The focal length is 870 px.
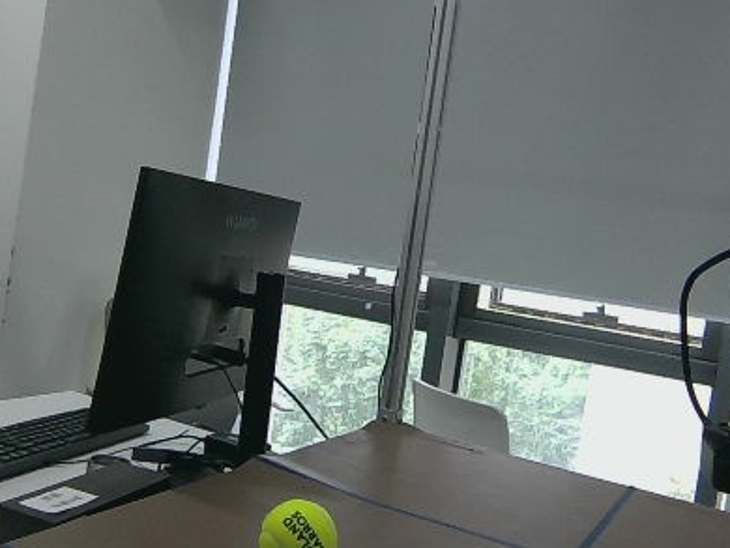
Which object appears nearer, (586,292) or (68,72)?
(68,72)

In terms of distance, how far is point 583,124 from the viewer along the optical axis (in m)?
2.577

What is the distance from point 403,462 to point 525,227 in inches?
61.09

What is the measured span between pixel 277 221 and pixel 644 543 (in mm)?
711

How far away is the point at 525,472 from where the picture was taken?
4.139 feet

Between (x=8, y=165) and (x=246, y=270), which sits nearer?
(x=246, y=270)

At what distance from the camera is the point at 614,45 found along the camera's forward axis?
2.545m

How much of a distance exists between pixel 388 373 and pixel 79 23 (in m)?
1.533

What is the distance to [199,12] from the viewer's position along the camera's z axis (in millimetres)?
2840

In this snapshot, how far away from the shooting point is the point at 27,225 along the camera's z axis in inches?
90.64

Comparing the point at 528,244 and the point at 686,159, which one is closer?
the point at 686,159

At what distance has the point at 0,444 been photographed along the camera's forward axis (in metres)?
1.282

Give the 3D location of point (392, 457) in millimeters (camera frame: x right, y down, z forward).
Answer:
(37, 257, 1225)

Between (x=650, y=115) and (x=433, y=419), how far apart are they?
1.074 metres

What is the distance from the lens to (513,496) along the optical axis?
1.123 metres

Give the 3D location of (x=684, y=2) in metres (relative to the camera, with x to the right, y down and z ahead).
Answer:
(0.898, -0.766, 2.476)

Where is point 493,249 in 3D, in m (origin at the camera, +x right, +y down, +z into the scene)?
(0.390, -0.075, 2.675)

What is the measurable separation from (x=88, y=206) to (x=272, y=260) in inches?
51.33

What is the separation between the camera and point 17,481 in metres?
1.182

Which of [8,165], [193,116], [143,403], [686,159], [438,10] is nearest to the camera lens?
[143,403]

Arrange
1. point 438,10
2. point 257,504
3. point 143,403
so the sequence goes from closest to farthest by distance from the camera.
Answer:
point 257,504 < point 143,403 < point 438,10

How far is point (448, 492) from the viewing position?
3.591 ft

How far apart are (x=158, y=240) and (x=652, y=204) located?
5.987ft
